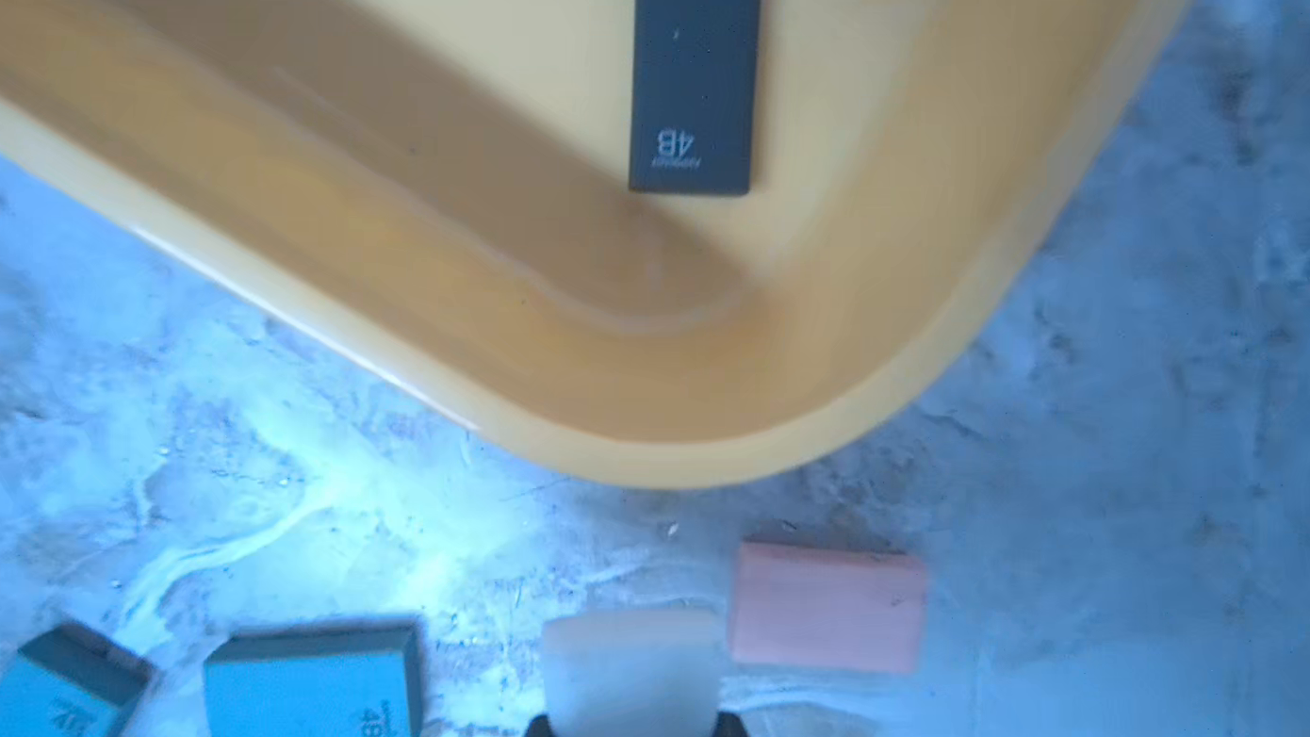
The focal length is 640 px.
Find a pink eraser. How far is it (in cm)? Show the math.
Pixel: (822, 608)
Edges: (732, 601), (922, 617)
Apparent size = sqrt((922 - 732)**2 + (617 - 601)**2) = 191 px
Real size ~ 4.5 cm
Depth = focal length * real size / apparent size = 640 * 4.5 / 191 = 15.1 cm
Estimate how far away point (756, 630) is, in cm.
14.7
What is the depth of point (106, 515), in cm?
14.5
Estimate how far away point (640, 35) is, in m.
0.13
